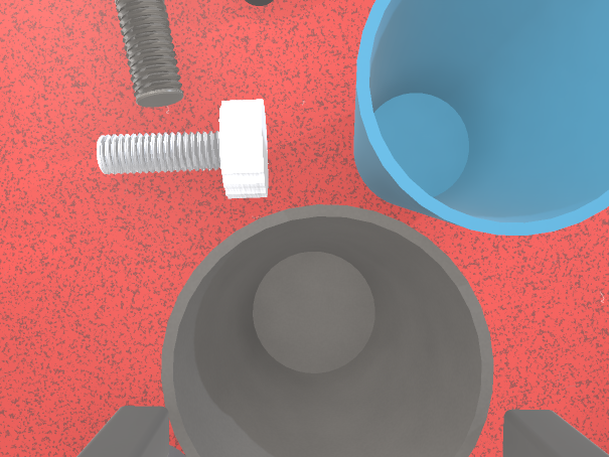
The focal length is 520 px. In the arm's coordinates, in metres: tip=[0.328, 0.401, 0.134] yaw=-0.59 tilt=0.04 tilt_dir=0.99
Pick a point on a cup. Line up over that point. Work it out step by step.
Cup: at (327, 354)
Going straight down, the gripper lands at: (318, 348)
Error right in the picture ≈ 0.004 m
Error up in the picture ≈ -0.002 m
Picture right, in the arm's axes = (cos(yaw), sin(yaw)) = (cos(-0.59), sin(-0.59)) = (0.831, -0.556)
Picture up, in the arm's axes = (-sin(yaw), cos(yaw)) = (0.556, 0.831)
Move = error right * picture right + error up * picture up = 0.004 * (0.831, -0.556) + (-0.002) * (0.556, 0.831) = (0.002, -0.004) m
New position = tip + move = (0.328, 0.401) + (0.002, -0.004) = (0.330, 0.397) m
Length of the move = sqrt(0.002^2 + (-0.004)^2) = 0.004 m
Lined up before the move (within 0.02 m)? 0.004 < 0.02, so yes
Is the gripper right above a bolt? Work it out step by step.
Bolt: at (200, 150)
Going straight down, the gripper lands at: (318, 348)
Error right in the picture ≈ -0.047 m
Error up in the picture ≈ 0.081 m
Picture right, in the arm's axes = (cos(yaw), sin(yaw)) = (cos(-0.59), sin(-0.59)) = (0.831, -0.556)
Picture up, in the arm's axes = (-sin(yaw), cos(yaw)) = (0.556, 0.831)
Move = error right * picture right + error up * picture up = -0.047 * (0.831, -0.556) + 0.081 * (0.556, 0.831) = (0.006, 0.093) m
New position = tip + move = (0.328, 0.401) + (0.006, 0.093) = (0.334, 0.494) m
Length of the move = sqrt(0.006^2 + 0.093^2) = 0.093 m
Lined up (within 0.02 m)? 0.093 >= 0.02, so no
